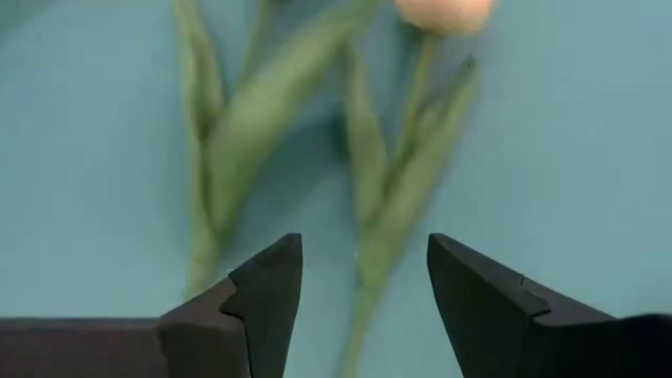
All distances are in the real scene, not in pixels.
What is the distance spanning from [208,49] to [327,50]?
4.5cm

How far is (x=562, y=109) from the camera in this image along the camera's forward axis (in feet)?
0.462

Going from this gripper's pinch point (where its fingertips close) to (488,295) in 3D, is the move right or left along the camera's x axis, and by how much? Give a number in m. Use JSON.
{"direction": "right", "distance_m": 0.022}

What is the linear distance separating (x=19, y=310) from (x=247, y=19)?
147 millimetres

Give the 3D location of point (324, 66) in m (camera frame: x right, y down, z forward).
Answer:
(-0.005, -0.044, 0.119)

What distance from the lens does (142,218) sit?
13.4 cm

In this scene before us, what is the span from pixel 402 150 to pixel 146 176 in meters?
0.101

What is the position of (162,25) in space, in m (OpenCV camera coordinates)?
(-0.066, -0.062, 0.126)

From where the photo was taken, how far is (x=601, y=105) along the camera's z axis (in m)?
0.142

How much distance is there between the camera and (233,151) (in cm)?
11.8

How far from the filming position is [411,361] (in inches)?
5.92

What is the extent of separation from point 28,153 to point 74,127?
20 millimetres

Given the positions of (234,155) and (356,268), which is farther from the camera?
(356,268)

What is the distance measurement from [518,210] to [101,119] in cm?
17.2

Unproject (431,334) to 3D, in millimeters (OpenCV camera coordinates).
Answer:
(41, 63, 149)

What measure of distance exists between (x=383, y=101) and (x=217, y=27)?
69mm

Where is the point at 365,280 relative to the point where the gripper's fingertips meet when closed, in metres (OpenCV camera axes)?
(0.002, 0.018, 0.033)

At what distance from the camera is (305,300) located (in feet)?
0.475

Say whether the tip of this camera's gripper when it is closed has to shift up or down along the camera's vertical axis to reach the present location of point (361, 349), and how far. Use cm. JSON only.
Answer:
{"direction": "down", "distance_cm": 5.0}

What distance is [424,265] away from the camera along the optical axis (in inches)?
5.76

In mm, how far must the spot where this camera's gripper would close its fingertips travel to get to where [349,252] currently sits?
34

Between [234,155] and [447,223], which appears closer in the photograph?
[234,155]

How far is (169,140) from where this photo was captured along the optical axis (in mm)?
131

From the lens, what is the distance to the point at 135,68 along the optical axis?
0.417 feet
